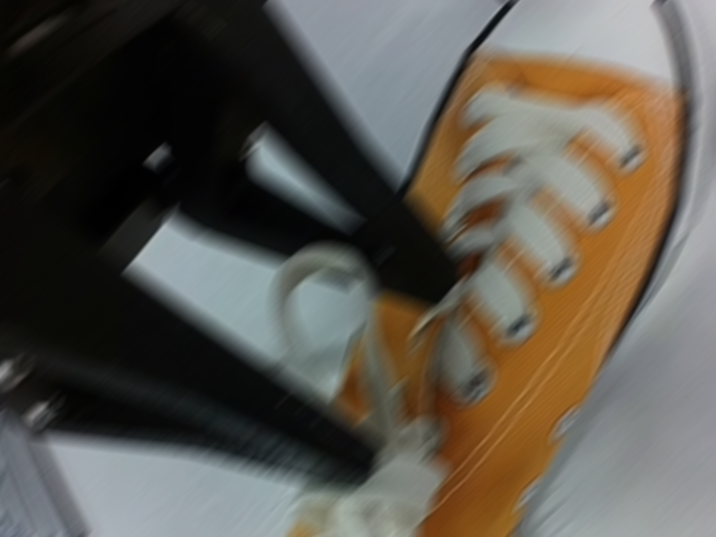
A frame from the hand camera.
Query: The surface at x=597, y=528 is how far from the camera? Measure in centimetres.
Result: 14.9 cm
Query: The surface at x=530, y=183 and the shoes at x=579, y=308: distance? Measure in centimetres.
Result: 3.3 cm
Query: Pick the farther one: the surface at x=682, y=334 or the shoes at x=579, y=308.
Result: the surface at x=682, y=334
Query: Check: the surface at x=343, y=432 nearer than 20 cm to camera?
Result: yes
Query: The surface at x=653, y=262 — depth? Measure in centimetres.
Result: 13.0 cm
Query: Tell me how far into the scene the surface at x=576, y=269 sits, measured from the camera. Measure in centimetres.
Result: 12.3 cm
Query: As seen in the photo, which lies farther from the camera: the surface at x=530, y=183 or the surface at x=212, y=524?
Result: the surface at x=212, y=524
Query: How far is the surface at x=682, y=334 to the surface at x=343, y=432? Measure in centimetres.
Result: 11.7 cm
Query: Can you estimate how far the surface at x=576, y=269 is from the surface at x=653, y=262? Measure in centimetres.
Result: 2.6 cm
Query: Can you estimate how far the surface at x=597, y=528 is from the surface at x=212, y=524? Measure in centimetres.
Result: 16.4 cm
